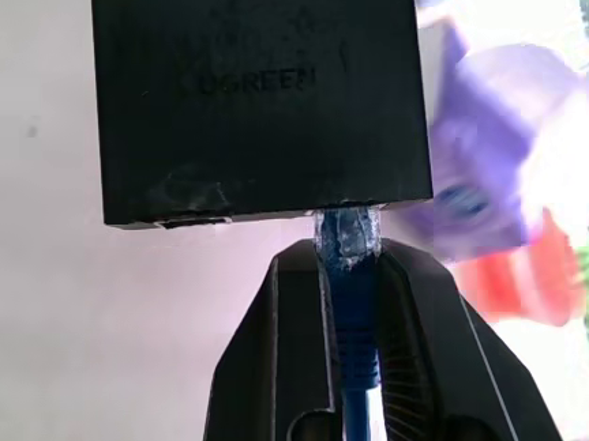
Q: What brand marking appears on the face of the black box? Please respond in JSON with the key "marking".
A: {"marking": "UGREEN"}
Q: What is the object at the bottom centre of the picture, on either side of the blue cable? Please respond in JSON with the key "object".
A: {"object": "black gripper fingers"}
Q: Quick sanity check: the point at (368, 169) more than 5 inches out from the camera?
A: no
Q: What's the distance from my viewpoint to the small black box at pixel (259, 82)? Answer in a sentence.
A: The depth is 3.3 inches.
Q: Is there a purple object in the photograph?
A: Yes, there is.
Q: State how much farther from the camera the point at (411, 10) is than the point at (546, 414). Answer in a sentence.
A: It's 1.0 inches farther away.
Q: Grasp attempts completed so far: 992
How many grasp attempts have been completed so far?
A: 992 grasp attempts
